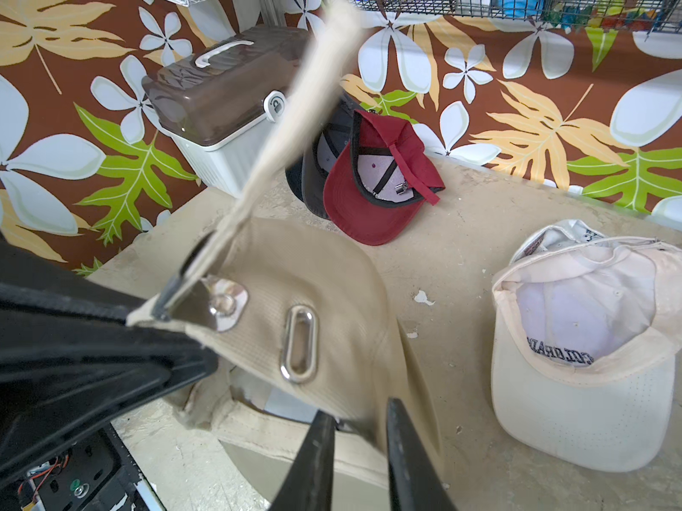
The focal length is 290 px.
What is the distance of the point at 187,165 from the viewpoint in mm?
710

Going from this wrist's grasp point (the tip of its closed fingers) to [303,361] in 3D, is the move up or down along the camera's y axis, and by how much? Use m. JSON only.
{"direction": "up", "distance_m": 0.021}

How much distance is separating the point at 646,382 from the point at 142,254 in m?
0.790

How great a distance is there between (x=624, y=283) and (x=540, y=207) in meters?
0.197

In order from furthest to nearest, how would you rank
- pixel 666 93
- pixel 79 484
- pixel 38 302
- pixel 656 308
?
pixel 666 93
pixel 79 484
pixel 656 308
pixel 38 302

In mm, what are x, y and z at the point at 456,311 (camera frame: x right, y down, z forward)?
(173, 78, 416)

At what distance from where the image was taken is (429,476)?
6.3 cm

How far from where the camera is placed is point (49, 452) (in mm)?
89

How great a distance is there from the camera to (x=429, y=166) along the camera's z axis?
0.525 m

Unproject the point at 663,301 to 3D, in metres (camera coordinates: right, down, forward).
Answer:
(0.381, 0.051, 0.314)

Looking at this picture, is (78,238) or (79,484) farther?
(78,238)

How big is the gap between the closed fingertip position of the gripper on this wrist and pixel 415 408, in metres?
0.052

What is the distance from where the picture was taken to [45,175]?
524 mm

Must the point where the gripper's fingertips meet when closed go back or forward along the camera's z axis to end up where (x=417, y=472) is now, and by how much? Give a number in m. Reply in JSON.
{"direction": "back", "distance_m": 0.031}

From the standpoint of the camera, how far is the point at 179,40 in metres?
0.597

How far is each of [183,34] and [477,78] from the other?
0.591 m

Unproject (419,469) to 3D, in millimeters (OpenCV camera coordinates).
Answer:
(18, 46, 65)

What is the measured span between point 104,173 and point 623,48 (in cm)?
89.7

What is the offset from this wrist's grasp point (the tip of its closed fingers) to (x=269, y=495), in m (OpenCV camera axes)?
(-0.065, 0.134, 0.146)

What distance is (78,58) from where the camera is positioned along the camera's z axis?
0.500 meters

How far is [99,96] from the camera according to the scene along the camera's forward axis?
0.538 m

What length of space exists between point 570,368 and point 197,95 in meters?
0.665

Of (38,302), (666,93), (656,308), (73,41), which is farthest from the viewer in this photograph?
(73,41)

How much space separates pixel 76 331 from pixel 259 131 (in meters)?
0.590

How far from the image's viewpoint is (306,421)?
0.390 ft

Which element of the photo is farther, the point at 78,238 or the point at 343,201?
the point at 78,238
